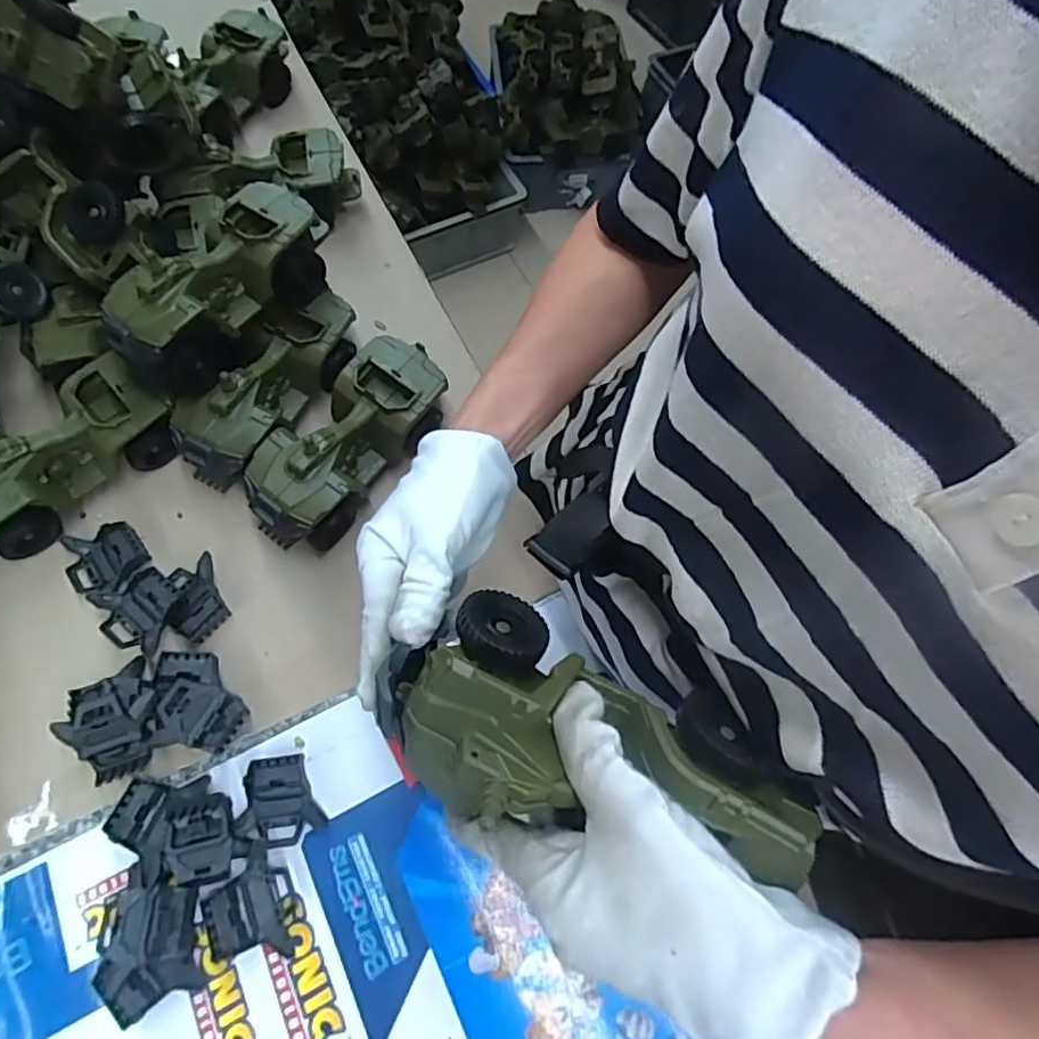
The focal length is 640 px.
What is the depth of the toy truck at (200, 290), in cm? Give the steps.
Edges: (122, 359), (317, 216)
Physical size ≈ 19.3 cm
Size in the image = √((317 − 122)² + (359 − 216)²) = 242 px
Distance from the camera = focal length × physical size / size in the image = 640 × 19.3 / 242 = 51.0 cm
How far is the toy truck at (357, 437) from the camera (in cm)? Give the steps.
Edges: (261, 530), (432, 360)
Physical size ≈ 19.9 cm
Size in the image = √((432 − 261)² + (530 − 360)²) = 241 px
Distance from the camera = focal length × physical size / size in the image = 640 × 19.9 / 241 = 52.8 cm
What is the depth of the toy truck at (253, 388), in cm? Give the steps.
Edges: (184, 460), (349, 304)
Physical size ≈ 19.3 cm
Size in the image = √((349 − 184)² + (460 − 304)²) = 227 px
Distance from the camera = focal length × physical size / size in the image = 640 × 19.3 / 227 = 54.4 cm
